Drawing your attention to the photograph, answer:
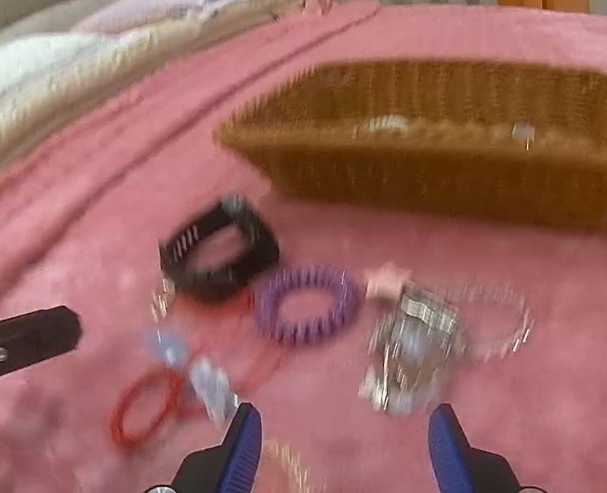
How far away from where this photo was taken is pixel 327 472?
138mm

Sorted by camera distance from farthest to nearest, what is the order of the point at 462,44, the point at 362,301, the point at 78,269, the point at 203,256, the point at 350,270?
the point at 462,44 > the point at 78,269 > the point at 203,256 > the point at 350,270 > the point at 362,301

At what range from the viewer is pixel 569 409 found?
13.1 centimetres

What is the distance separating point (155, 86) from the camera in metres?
0.686

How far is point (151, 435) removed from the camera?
0.167 m

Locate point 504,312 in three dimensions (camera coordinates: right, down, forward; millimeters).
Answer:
(91, 28, 178)

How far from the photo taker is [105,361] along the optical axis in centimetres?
21.3

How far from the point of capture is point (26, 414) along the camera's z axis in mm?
193

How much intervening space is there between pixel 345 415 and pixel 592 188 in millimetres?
163

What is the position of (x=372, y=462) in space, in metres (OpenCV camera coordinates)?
(0.024, 0.076, 0.137)

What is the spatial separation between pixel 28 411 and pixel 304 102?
0.307m

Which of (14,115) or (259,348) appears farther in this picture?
(14,115)

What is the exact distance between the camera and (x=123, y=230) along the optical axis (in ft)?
1.082

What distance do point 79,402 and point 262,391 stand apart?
104 millimetres

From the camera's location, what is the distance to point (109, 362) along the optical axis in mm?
212

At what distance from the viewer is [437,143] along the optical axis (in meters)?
0.199

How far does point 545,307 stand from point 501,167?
0.239ft

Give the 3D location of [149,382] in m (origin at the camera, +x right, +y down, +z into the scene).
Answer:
(-0.077, 0.063, 0.193)

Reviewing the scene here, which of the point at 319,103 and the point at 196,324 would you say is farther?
the point at 319,103

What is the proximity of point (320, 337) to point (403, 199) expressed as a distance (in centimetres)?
10.6

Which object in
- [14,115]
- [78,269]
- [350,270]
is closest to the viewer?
[350,270]

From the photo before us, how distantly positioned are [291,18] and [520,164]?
1.096 metres

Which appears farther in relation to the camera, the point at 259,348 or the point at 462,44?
the point at 462,44
